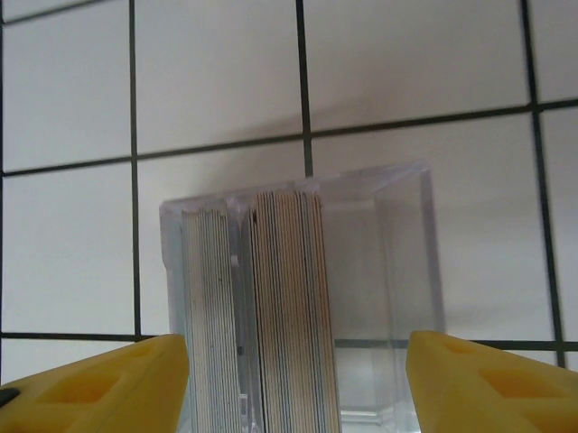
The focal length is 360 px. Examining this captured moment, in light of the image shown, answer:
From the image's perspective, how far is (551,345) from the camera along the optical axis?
0.145 m

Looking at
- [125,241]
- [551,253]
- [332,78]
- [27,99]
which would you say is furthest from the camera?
[27,99]

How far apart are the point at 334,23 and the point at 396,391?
0.580ft

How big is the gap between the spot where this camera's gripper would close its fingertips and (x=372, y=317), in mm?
80

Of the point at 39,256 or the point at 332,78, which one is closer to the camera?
the point at 332,78

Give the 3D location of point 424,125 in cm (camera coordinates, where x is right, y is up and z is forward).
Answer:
(6.2, 4.3, 16.2)

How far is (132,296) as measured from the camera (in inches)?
7.70

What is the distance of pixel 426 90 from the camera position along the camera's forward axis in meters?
0.163

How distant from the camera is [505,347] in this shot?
14.9 cm

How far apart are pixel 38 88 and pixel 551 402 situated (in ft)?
0.922

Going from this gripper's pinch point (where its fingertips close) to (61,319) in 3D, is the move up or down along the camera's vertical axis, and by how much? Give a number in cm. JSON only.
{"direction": "down", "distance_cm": 2.4}

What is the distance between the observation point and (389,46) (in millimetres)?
168

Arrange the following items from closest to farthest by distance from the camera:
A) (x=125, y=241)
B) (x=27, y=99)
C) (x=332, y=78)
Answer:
(x=332, y=78) < (x=125, y=241) < (x=27, y=99)

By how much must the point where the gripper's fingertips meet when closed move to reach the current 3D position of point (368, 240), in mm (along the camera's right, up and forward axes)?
(35, 25, 72)

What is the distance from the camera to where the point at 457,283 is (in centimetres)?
15.5

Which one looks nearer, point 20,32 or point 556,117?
point 556,117

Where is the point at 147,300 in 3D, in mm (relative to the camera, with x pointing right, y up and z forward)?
(-77, -44, 193)

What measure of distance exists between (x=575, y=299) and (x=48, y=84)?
0.984 ft

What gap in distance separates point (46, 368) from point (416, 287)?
213mm

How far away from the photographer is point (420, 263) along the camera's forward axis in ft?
0.523

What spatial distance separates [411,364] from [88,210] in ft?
0.630

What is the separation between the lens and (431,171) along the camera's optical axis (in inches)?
6.31

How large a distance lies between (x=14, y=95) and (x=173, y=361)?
233 millimetres

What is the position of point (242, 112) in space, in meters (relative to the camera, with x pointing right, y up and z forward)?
(-0.024, 0.056, 0.185)

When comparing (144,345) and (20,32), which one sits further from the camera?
(20,32)

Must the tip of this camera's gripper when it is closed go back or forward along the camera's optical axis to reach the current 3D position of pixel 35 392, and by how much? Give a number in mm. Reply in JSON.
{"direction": "back", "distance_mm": 30}

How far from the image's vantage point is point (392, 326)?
16.1 centimetres
